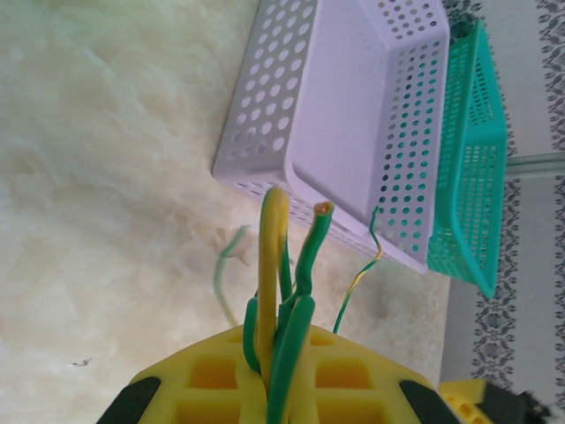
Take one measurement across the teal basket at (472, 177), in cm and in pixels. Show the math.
Real size ≈ 37.9 cm
Edges: (461, 279), (483, 23)
Size in pixels = sqrt((483 - 461)^2 + (279 - 23)^2) = 257 px
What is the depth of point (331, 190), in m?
0.379
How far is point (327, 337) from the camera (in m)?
0.081
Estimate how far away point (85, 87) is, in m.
0.195
